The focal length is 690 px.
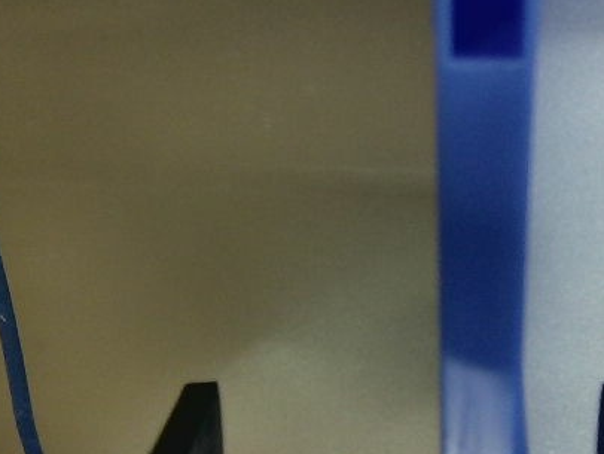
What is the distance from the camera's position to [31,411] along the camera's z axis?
0.318 metres

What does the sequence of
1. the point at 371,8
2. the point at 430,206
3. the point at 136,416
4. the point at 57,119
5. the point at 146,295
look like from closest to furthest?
the point at 371,8 → the point at 430,206 → the point at 57,119 → the point at 146,295 → the point at 136,416

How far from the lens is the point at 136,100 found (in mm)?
241

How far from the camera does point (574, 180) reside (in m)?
0.206

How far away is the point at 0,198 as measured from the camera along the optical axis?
0.272 metres

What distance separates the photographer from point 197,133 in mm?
240

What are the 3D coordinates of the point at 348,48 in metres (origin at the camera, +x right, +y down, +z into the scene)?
(0.015, -0.057, 0.215)

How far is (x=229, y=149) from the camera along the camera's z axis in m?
0.240

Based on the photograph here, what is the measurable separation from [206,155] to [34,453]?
0.178m

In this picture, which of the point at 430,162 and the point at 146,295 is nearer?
the point at 430,162

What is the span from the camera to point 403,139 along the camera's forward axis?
223mm

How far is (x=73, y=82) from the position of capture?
24.4 centimetres

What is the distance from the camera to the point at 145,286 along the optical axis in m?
0.274

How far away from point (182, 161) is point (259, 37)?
0.054m

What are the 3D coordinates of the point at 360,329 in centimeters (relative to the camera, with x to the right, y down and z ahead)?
(2.2, 3.8, 25.8)

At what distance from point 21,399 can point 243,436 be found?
102mm

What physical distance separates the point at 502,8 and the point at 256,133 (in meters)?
0.170

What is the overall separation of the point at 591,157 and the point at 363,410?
13.3cm

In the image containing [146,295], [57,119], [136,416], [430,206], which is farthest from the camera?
[136,416]

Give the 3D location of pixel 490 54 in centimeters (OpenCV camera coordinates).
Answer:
(2.0, -1.8, 7.1)

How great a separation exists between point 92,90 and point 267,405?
14.0 centimetres

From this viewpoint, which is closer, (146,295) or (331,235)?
(331,235)

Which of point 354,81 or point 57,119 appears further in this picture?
point 57,119
